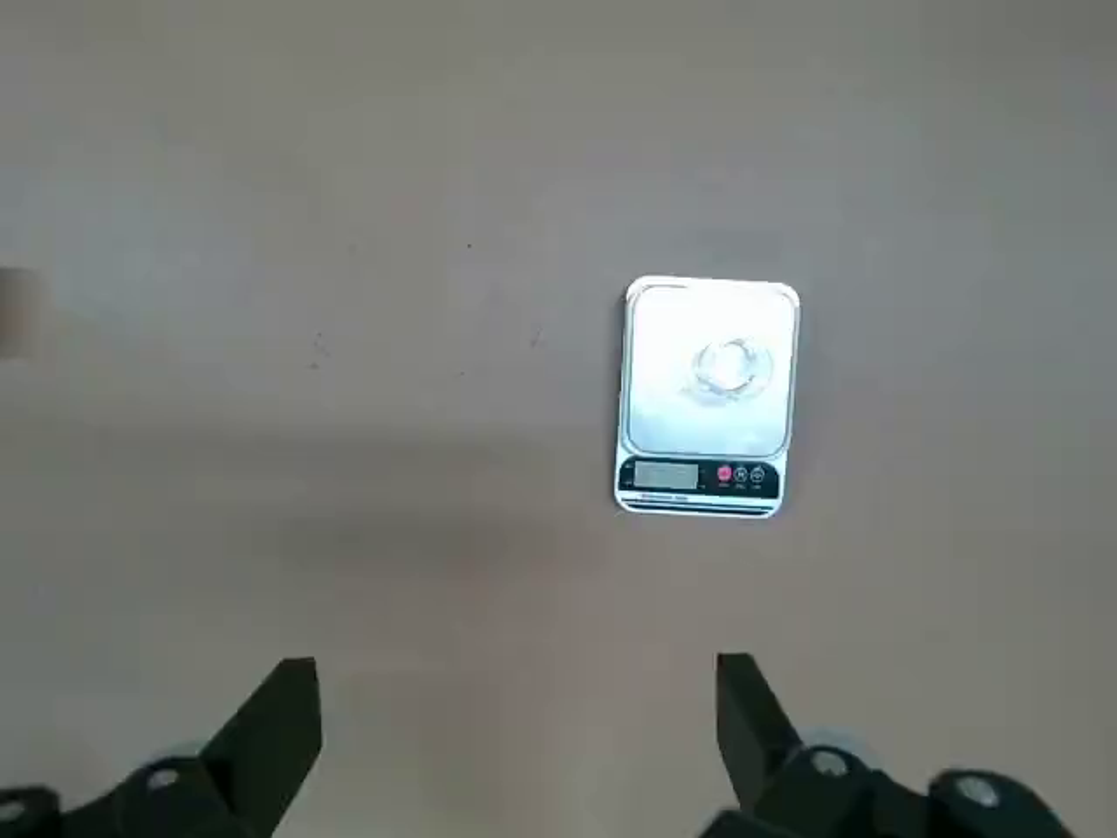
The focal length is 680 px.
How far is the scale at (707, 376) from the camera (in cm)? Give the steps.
Real size ≈ 20.1 cm
Edges: (699, 514), (714, 280)
Size in pixels = sqrt((714 - 699)^2 + (514 - 280)^2) = 234 px
Distance from the camera = focal length * real size / size in pixels = 680 * 20.1 / 234 = 58.4 cm
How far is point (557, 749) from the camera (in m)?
0.638
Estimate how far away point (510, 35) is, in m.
0.568
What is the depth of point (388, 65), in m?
0.572
